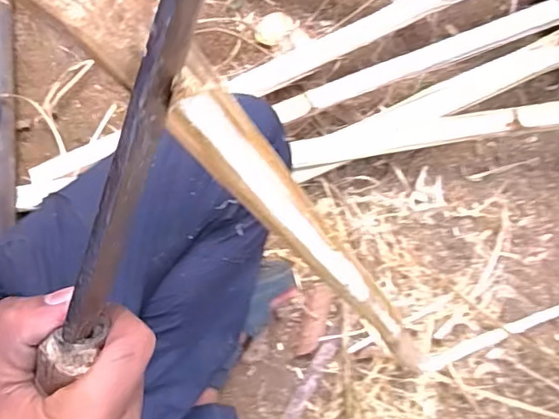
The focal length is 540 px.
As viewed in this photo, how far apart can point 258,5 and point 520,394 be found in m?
0.70

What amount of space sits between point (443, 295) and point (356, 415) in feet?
0.68

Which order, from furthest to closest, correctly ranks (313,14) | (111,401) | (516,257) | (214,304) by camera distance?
1. (313,14)
2. (516,257)
3. (214,304)
4. (111,401)

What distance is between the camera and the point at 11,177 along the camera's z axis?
734 mm

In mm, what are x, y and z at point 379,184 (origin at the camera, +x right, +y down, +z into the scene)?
(139, -35, 825)

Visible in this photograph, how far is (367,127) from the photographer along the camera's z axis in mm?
805

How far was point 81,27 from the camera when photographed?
15.4 cm

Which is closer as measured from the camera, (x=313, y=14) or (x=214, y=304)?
(x=214, y=304)

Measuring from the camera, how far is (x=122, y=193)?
179 millimetres

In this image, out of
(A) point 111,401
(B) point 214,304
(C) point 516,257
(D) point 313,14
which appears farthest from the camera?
(D) point 313,14

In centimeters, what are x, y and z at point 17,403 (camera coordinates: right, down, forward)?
(-10.2, 7.5, 19.3)

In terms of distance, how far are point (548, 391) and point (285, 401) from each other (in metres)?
0.35

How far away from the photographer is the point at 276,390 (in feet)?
2.37

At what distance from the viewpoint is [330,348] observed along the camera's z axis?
2.438 feet

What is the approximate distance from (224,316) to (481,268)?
0.42m

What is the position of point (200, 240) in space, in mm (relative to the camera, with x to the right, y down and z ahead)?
(-82, 32, 538)

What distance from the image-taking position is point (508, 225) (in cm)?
84.5

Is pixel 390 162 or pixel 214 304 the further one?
pixel 390 162

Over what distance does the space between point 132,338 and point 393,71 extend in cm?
70.3

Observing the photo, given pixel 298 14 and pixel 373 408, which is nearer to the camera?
pixel 373 408

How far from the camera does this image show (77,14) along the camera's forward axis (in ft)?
0.50

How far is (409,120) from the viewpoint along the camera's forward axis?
80.5 centimetres

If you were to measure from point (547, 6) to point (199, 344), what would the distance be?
2.300 feet
